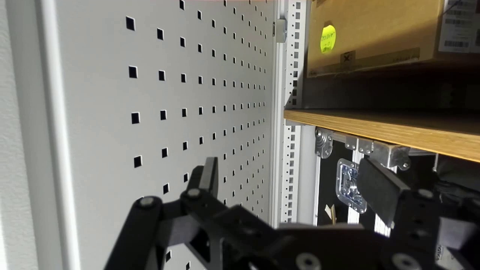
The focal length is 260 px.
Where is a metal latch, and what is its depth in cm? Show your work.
Pixel: (348, 183)
Opposite edges: (342, 158), (354, 211)
Span in pixels = sqrt((354 - 342)^2 + (211 - 158)^2) = 54 px
True span ≈ 11.8 cm
Depth = focal length * true span / span in pixels = 260 * 11.8 / 54 = 56.8 cm
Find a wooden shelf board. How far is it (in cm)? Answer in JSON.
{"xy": [375, 123], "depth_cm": 35.9}
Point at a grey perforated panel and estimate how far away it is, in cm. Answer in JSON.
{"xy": [187, 94], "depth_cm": 29.2}
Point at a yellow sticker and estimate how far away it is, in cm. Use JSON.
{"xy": [328, 39], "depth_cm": 59.0}
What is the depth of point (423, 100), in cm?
74.2
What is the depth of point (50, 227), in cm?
16.1
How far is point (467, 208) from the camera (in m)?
0.107
